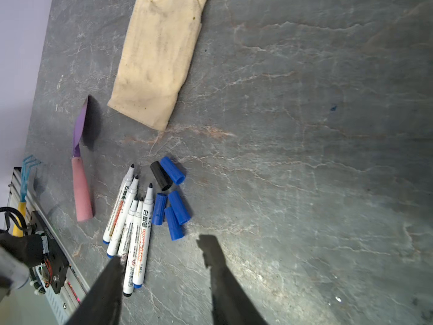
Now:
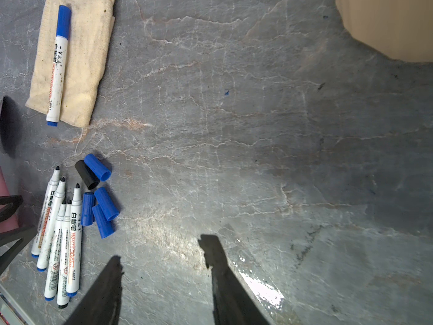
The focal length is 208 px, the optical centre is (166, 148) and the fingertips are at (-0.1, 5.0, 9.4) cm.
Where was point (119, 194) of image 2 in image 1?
[191, 199]
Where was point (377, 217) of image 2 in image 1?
out of view
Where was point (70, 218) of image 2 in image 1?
[142, 215]
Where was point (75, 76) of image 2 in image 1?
[156, 81]
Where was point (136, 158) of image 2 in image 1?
[214, 166]
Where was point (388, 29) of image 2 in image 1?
out of view
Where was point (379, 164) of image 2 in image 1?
out of view
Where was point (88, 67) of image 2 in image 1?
[171, 72]
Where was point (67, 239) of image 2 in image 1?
[137, 233]
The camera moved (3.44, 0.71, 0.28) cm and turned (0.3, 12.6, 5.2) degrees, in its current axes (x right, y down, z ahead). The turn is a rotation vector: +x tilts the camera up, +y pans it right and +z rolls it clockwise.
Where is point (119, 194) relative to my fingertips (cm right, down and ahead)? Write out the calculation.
Same point in image 1: (191, 199)
Lens distortion: small
Without the rotation = (191, 199) rotated by (-0.3, -12.6, -5.2) degrees = (150, 200)
Disparity in x = 150 - 119 = 31 px
Pixels from centre = 150 - 166 = -16 px
Depth = (focal length * move right - pixels from centre * move ahead) / disparity = (208 * 3.44 - (-16) * 0.28) / 31 = (715.52 - (-4.48)) / 31 = 720 / 31 = 23.2 cm
Right of the camera: about -5.2 cm
Down from the camera: about 4.7 cm
From the fingertips = (right, down, depth) - fingertips = (-5.2, 4.7, 23.2) - (-0.1, 5.0, 9.4) = (-5.1, -0.3, 13.8) cm
Between the fingers? no
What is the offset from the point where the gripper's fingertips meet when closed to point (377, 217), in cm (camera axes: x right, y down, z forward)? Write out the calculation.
Same point in image 1: out of view, so can't triangulate
Depth: about 13.3 cm
Right of the camera: about 13.5 cm
Down from the camera: about 4.1 cm
From the fingertips = (right, down, depth) - fingertips = (13.5, 4.1, 13.3) - (-0.1, 5.0, 9.4) = (13.6, -0.9, 3.9) cm
Between the fingers? no
